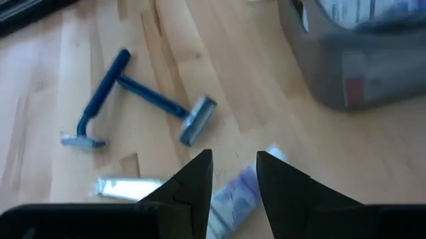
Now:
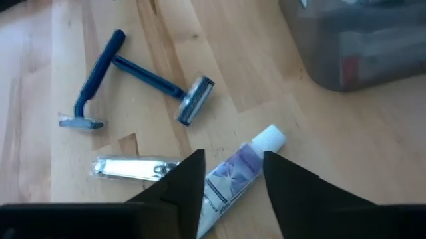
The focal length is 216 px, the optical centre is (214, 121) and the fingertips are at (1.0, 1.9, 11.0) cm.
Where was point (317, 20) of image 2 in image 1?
[319, 41]
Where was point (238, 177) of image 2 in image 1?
[240, 201]
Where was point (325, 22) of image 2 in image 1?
[328, 43]
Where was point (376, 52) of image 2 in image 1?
[379, 74]
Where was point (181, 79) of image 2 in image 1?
[183, 99]
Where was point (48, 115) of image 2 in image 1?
[51, 133]
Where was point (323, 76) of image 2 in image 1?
[327, 96]
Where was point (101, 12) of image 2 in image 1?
[108, 32]
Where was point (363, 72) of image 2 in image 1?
[367, 93]
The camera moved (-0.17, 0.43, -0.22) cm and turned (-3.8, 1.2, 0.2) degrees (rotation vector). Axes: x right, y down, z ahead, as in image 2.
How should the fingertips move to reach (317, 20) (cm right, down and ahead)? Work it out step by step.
Same point in image 1: (319, 41)
Lens distortion: small
With the camera's turn undone = (319, 41) rotated by (3.8, -1.2, -0.2) degrees = (316, 25)
Shift in y = 25 - 20 = 5 px, too small to triangulate
Estimated depth: about 11.3 cm
Right of the camera = (x - centre x) * depth / focal length = (317 - 214) * 11.3 / 216 = 5.4 cm
Down from the camera = (y - centre y) * depth / focal length = (20 - 121) * 11.3 / 216 = -5.3 cm
From the fingertips = (right, down, depth) - fingertips = (5.4, -5.3, 11.3) - (1.0, 1.9, 11.0) = (4.4, -7.2, 0.3) cm
Between the fingers? no
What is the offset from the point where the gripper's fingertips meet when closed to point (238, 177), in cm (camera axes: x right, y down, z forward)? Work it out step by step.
Same point in image 1: (240, 201)
Lens distortion: small
With the camera's turn undone = (240, 201) rotated by (3.8, -1.2, -0.2) degrees = (235, 185)
Shift in y = 185 - 177 = 8 px, too small to triangulate
Estimated depth: about 13.3 cm
Right of the camera = (x - centre x) * depth / focal length = (238 - 214) * 13.3 / 216 = 1.5 cm
Down from the camera = (y - centre y) * depth / focal length = (177 - 121) * 13.3 / 216 = 3.4 cm
From the fingertips = (right, down, depth) - fingertips = (1.5, 3.4, 13.3) - (1.0, 1.9, 11.0) = (0.5, 1.5, 2.3) cm
Between the fingers? no
